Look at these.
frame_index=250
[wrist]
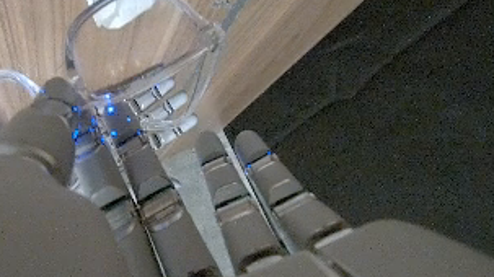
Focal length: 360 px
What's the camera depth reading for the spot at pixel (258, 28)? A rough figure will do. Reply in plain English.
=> About 0.50 meters.
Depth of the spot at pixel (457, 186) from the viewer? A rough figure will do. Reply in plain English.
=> I'd estimate 0.59 meters.
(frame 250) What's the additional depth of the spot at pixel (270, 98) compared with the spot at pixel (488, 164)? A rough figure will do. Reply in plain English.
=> The spot at pixel (270, 98) is farther by 0.30 meters.
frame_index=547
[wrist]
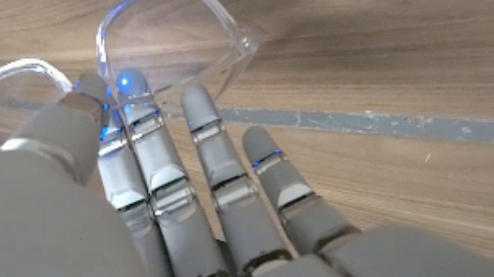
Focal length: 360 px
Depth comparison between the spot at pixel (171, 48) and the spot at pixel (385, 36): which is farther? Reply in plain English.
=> The spot at pixel (171, 48) is deeper.
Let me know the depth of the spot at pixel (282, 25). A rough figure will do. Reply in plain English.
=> Maybe 0.30 meters.
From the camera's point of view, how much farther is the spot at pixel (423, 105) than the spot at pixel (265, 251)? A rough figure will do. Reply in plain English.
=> About 0.19 meters.
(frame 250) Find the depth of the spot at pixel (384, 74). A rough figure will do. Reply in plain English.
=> I'd estimate 0.63 meters.
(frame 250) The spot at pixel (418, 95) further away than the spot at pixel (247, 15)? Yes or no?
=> Yes.
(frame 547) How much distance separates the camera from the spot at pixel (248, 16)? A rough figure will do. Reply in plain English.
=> Somewhere near 0.30 meters.
